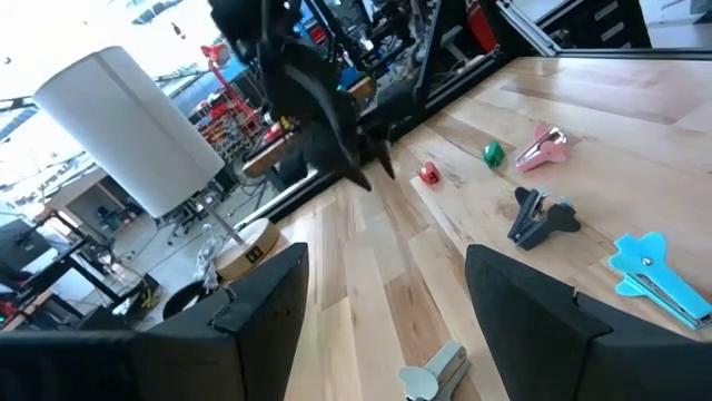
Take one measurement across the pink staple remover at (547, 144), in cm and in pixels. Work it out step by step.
Physical span ≈ 4.6 cm
Endpoints: (524, 150), (567, 140)
Span in the image = √((567 - 524)² + (150 - 140)²) = 44 px
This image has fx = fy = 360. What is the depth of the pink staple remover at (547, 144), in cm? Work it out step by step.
Depth = focal length × physical span / span in the image = 360 × 4.6 / 44 = 37.6 cm
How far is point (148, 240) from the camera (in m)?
4.730
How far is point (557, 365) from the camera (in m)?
0.067
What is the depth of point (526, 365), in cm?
7.7
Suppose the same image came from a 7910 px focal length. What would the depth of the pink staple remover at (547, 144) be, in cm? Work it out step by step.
Depth = focal length × physical span / span in the image = 7910 × 4.6 / 44 = 827.0 cm
